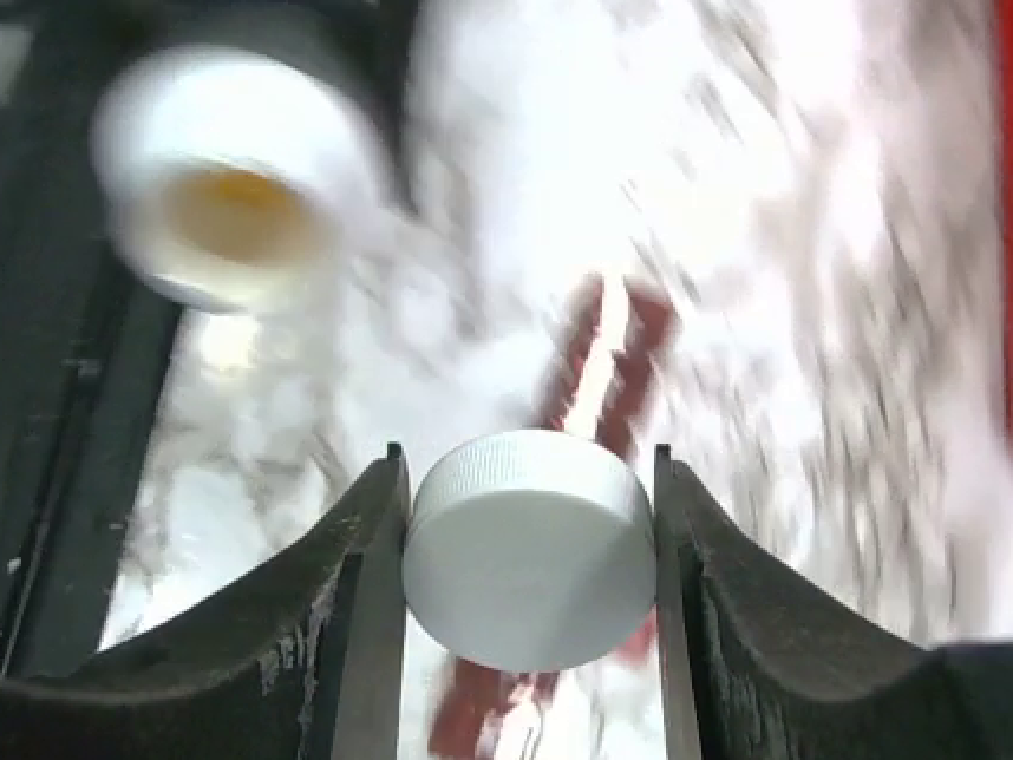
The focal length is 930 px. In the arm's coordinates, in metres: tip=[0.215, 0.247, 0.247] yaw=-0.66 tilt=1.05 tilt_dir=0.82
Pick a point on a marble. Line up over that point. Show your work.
Marble: at (707, 53)
Going straight down, the gripper lands at: (537, 486)
Gap right in the image ≈ 0.105 m
Gap up in the image ≈ 0.206 m
Image right, in the arm's axes = (cos(yaw), sin(yaw)) = (cos(-0.66), sin(-0.66)) = (0.790, -0.613)
Image up, in the arm's axes = (-sin(yaw), cos(yaw)) = (0.613, 0.790)
Move = gap right · image right + gap up · image up = 0.105 · (0.790, -0.613) + 0.206 · (0.613, 0.790) = (0.209, 0.098) m
New position = tip + move = (0.215, 0.247) + (0.209, 0.098) = (0.424, 0.345) m
Distance to move = √(0.209² + 0.098²) = 0.231 m
Lined up to begin with (within 0.02 m)? 0.231 ≥ 0.02, so no
